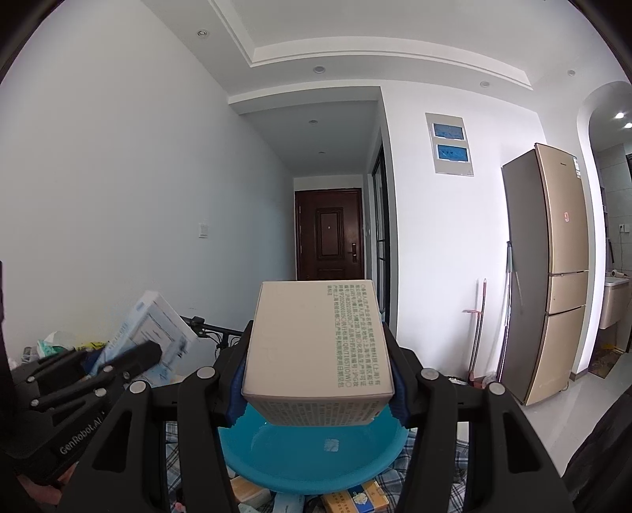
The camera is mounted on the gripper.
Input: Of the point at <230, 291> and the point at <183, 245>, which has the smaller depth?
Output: It's the point at <183, 245>.
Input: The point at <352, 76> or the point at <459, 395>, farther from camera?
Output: Looks like the point at <352, 76>.
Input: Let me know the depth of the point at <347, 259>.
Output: Estimated at 14.1 feet.
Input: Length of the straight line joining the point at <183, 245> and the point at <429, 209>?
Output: Roughly 5.2 feet.
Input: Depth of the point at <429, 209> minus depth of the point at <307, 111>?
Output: -1.7 feet.
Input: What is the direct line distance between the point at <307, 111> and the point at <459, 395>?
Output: About 8.0 feet.
